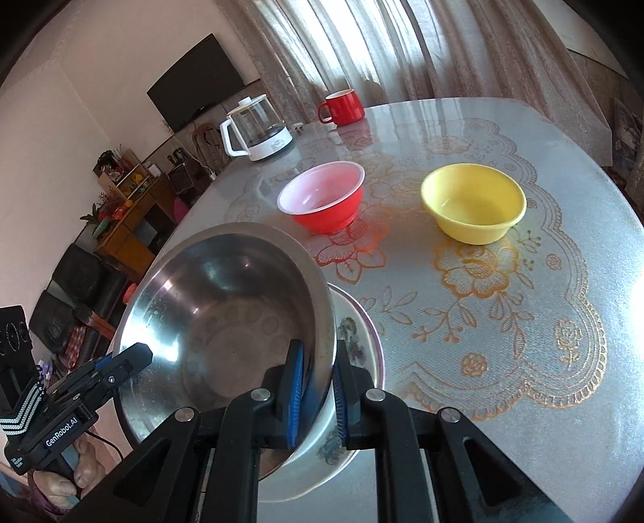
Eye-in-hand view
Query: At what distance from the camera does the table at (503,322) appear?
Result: 16.1 cm
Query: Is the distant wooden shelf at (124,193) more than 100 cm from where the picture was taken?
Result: Yep
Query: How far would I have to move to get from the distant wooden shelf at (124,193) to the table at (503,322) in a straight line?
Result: 340.8 cm
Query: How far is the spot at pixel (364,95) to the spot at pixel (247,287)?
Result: 175.9 cm
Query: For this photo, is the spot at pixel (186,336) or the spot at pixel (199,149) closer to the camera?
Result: The spot at pixel (186,336)
